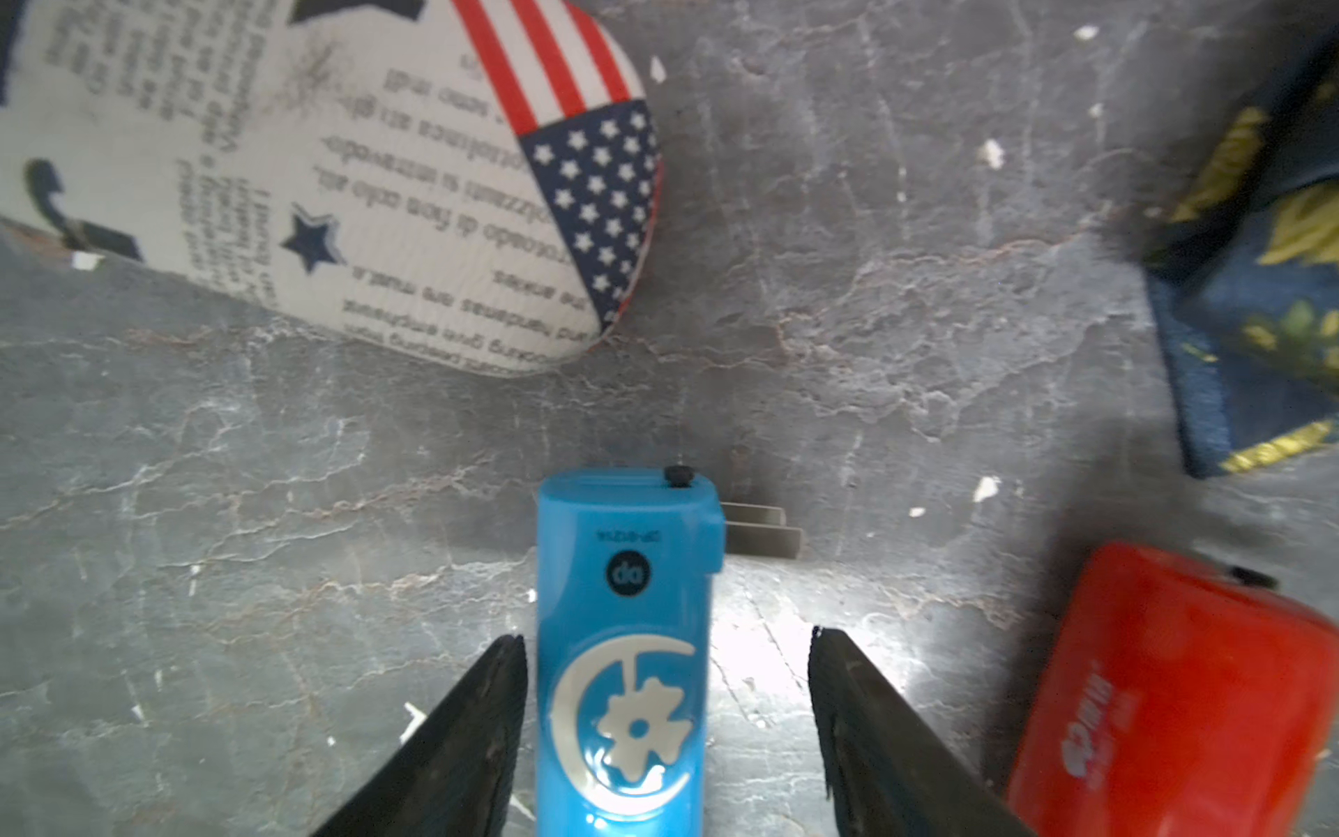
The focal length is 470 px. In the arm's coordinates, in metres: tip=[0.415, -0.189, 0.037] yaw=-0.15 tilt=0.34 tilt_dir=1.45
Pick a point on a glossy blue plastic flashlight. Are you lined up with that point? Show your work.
Glossy blue plastic flashlight: pixel (626, 579)
Where the gripper would land: (669, 663)
Gap right in the picture ≈ -0.007 m
Gap up in the picture ≈ 0.023 m
Picture right, in the arm's axes = (cos(yaw), sin(yaw)) = (cos(-0.15), sin(-0.15)) = (0.989, -0.149)
Picture up, in the arm's axes = (-sin(yaw), cos(yaw)) = (0.149, 0.989)
Move = gap right * picture right + gap up * picture up = -0.007 * (0.989, -0.149) + 0.023 * (0.149, 0.989) = (-0.003, 0.024) m
New position = tip + move = (0.415, -0.189) + (-0.003, 0.024) = (0.412, -0.165) m
Distance to move = sqrt((-0.003)^2 + 0.024^2) = 0.024 m
Lined up (within 0.02 m)? 0.024 >= 0.02, so no
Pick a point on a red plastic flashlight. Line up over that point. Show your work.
Red plastic flashlight: pixel (1174, 689)
Where the gripper would land: (669, 663)
Gap right in the picture ≈ 0.089 m
Gap up in the picture ≈ 0.004 m
Picture right, in the arm's axes = (cos(yaw), sin(yaw)) = (cos(-0.15), sin(-0.15)) = (0.989, -0.149)
Picture up, in the arm's axes = (-sin(yaw), cos(yaw)) = (0.149, 0.989)
Move = gap right * picture right + gap up * picture up = 0.089 * (0.989, -0.149) + 0.004 * (0.149, 0.989) = (0.089, -0.009) m
New position = tip + move = (0.415, -0.189) + (0.089, -0.009) = (0.504, -0.198) m
Distance to move = sqrt(0.089^2 + (-0.009)^2) = 0.089 m
Lined up already (within 0.02 m)? 0.089 >= 0.02, so no
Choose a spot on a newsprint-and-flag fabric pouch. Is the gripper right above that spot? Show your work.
Newsprint-and-flag fabric pouch: pixel (363, 182)
Where the gripper would land: (669, 663)
Gap right in the picture ≈ -0.042 m
Gap up in the picture ≈ 0.082 m
Picture right, in the arm's axes = (cos(yaw), sin(yaw)) = (cos(-0.15), sin(-0.15)) = (0.989, -0.149)
Picture up, in the arm's axes = (-sin(yaw), cos(yaw)) = (0.149, 0.989)
Move = gap right * picture right + gap up * picture up = -0.042 * (0.989, -0.149) + 0.082 * (0.149, 0.989) = (-0.029, 0.087) m
New position = tip + move = (0.415, -0.189) + (-0.029, 0.087) = (0.386, -0.102) m
Distance to move = sqrt((-0.029)^2 + 0.087^2) = 0.092 m
Lined up (within 0.02 m)? 0.092 >= 0.02, so no
